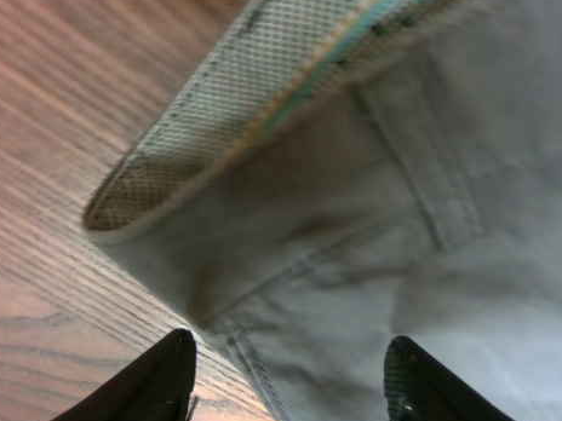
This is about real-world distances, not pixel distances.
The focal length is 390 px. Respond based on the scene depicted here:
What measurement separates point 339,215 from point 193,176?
0.127ft

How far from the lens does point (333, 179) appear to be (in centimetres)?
9.7

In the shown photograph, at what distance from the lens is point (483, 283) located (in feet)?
0.355

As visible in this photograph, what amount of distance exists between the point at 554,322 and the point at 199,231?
0.106 metres

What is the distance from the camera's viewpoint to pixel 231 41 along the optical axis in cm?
8.9

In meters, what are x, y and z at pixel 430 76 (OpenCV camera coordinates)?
(0.033, -0.029, 0.086)

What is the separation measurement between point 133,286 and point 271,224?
53 millimetres

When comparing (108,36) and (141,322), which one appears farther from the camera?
(141,322)

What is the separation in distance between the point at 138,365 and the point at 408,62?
0.083 m

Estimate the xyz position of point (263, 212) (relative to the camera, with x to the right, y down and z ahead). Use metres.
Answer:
(-0.004, 0.000, 0.101)

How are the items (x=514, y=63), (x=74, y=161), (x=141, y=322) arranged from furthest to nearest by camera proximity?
(x=141, y=322) → (x=74, y=161) → (x=514, y=63)

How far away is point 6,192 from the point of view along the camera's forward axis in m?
0.113

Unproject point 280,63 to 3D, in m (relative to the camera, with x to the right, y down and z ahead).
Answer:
(0.000, -0.034, 0.090)

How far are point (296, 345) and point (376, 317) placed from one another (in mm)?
25

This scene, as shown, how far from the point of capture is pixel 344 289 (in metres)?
0.108

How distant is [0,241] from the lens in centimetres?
12.0

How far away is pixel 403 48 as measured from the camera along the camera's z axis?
0.275 ft

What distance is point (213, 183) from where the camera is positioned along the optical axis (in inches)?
3.96

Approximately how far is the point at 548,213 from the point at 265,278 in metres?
0.076

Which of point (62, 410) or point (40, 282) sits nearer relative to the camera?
point (40, 282)

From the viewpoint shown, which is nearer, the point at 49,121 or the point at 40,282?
the point at 49,121

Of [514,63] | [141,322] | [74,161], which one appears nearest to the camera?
[514,63]

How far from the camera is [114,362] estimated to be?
0.451 ft
